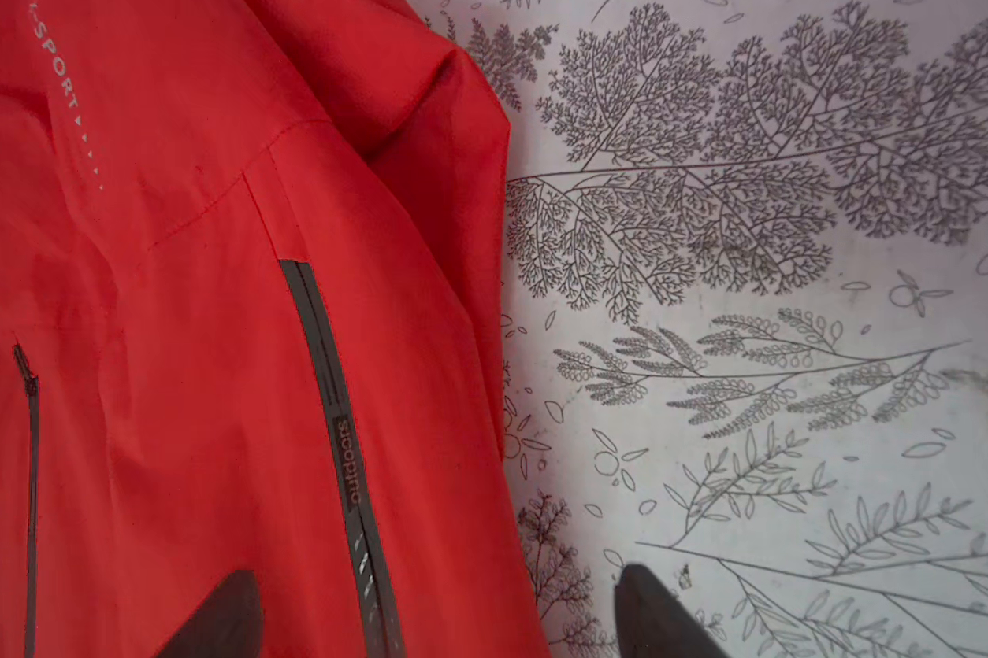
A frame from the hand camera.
jaw tips to the pocket zipper at (30,378) forward along the approach axis	0.224 m.
